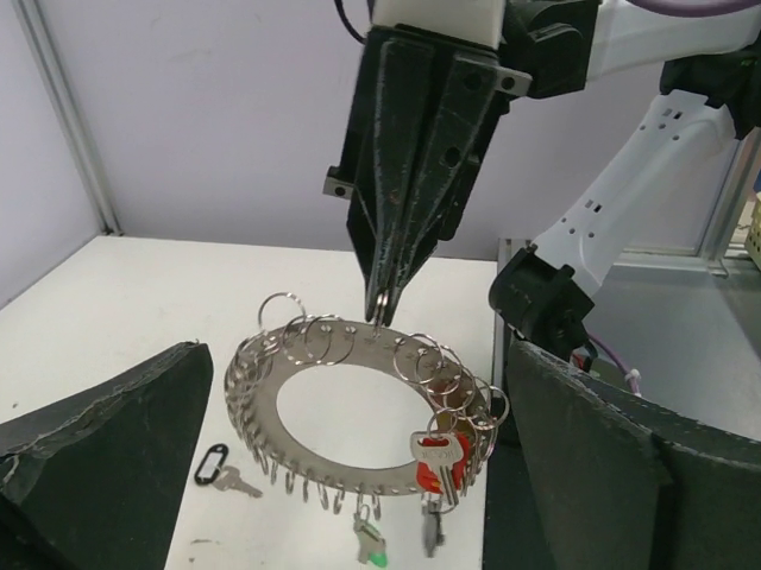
Prompt: To narrow the gripper's gap from the key near (230, 481), is a move to the left or to the right needed?
Response: Left.

Prompt: In terms of the image's left and right, which way does the red tag near (426, 477) go to reach the key near (230, 481)?
Response: Left.

Prompt: If a person carried the red tag near (426, 477) to the key near (230, 481), would they be moving it farther from the camera or closer to the camera?
Response: Farther.

